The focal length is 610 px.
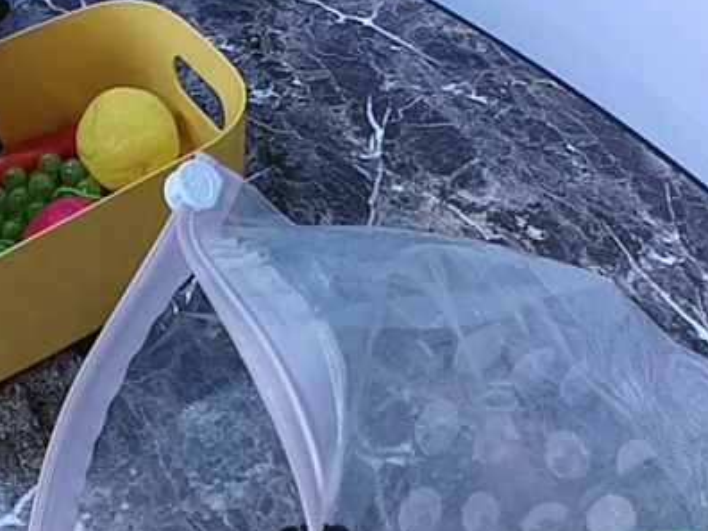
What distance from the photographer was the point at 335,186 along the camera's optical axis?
0.46 m

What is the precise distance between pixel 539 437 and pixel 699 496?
4.03 inches

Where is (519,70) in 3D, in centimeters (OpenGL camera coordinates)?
(16.4, 18.8, -56.5)

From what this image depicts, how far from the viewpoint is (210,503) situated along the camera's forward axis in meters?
0.31

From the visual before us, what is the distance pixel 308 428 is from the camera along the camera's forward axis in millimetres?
95

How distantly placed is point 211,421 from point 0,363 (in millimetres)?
131

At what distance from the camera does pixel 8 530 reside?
290mm

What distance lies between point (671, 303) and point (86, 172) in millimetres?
435

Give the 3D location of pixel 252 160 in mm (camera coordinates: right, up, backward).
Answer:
(-79, 83, -475)

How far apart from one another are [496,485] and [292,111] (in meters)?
0.35

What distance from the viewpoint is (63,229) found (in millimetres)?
277

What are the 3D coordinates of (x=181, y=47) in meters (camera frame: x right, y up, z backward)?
(-0.121, 0.154, -0.403)

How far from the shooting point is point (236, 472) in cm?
32.1

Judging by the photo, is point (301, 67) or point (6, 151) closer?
point (6, 151)

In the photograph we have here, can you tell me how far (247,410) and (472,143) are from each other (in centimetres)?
28.8

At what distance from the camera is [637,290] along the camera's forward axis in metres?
0.41

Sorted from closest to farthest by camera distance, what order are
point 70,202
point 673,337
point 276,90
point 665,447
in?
point 665,447, point 70,202, point 673,337, point 276,90

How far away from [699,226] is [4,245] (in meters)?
0.53

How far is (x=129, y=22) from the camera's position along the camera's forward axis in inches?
16.15

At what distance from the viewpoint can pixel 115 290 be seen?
0.34 meters

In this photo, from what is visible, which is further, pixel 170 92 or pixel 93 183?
pixel 170 92

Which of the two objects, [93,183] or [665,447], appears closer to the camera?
[665,447]

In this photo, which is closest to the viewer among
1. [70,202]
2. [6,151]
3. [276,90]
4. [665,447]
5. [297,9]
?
[665,447]
